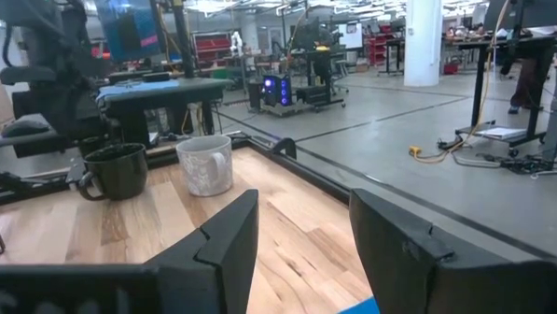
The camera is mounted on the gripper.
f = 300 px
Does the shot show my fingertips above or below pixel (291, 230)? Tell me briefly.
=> The fingertips appear above pixel (291, 230) in the shot.
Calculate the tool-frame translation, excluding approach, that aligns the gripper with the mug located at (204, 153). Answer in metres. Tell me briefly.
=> You'd move 0.135 m left and 0.141 m down.
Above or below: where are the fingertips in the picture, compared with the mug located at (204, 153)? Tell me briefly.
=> In the picture, the fingertips are below the mug located at (204, 153).
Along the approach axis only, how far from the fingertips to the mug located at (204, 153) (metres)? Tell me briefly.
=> Still 0.396 m.
